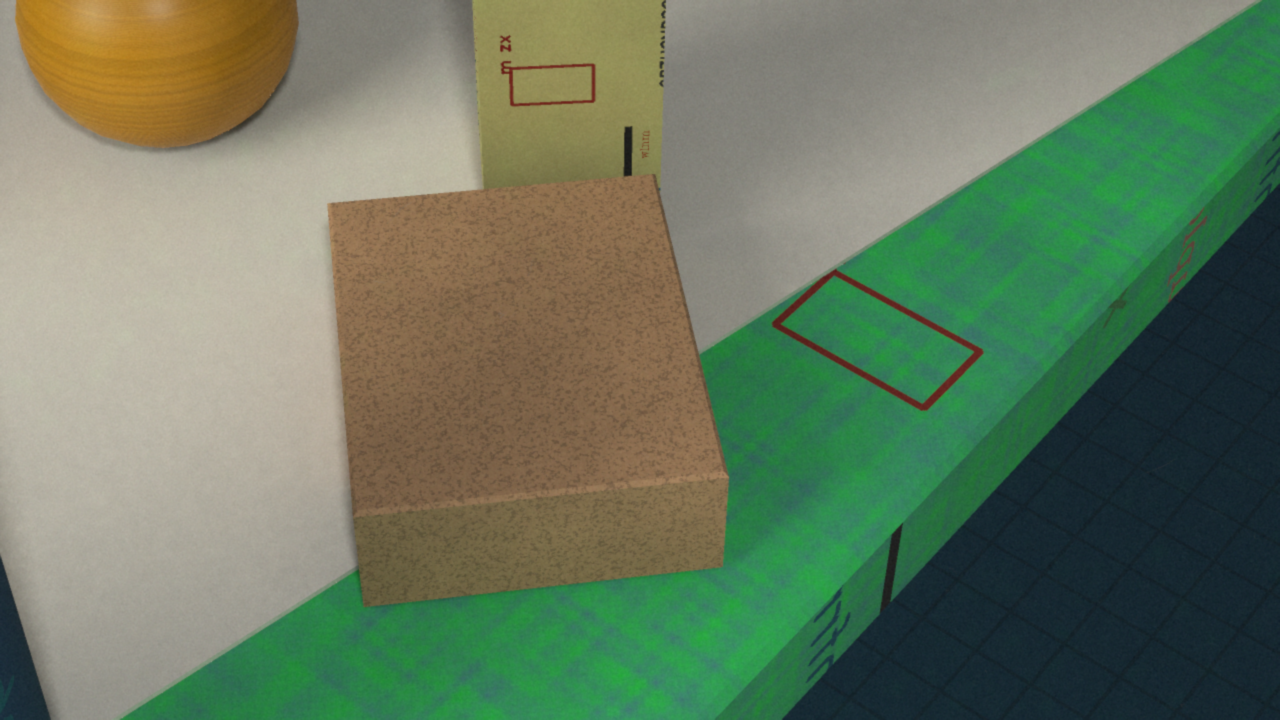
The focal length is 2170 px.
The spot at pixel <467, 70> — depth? ~503 mm
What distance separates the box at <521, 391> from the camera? ~396 mm
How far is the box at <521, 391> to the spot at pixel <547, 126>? ~68 mm
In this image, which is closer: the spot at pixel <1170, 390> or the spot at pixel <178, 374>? the spot at pixel <178, 374>
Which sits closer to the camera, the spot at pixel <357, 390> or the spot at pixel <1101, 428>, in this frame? the spot at pixel <357, 390>
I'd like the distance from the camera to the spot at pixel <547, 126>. ~438 mm
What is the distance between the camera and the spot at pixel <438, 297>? ~412 mm
